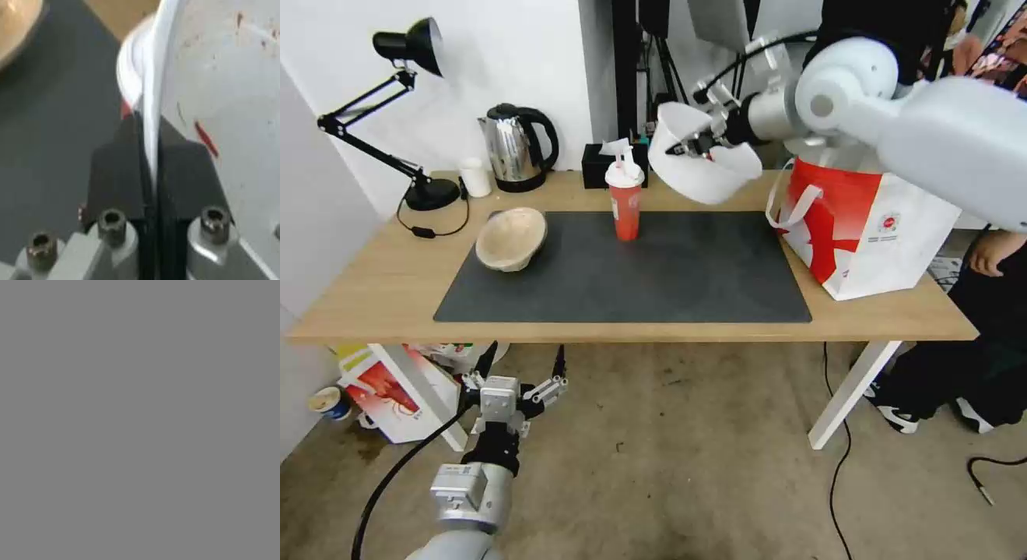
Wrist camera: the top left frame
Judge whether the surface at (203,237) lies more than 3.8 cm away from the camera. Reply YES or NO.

YES

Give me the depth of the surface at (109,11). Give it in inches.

Looks like 24.1 in.

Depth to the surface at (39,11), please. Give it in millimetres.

Its depth is about 493 mm.

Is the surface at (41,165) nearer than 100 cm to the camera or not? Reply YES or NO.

YES

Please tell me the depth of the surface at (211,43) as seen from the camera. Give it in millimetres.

Maybe 183 mm.

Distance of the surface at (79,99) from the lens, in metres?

Its depth is about 0.527 m.

